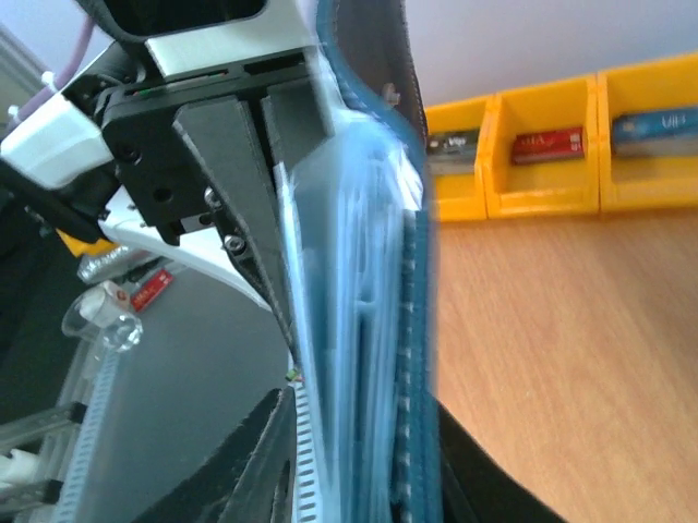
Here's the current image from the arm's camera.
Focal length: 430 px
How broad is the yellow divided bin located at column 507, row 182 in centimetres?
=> 11.5
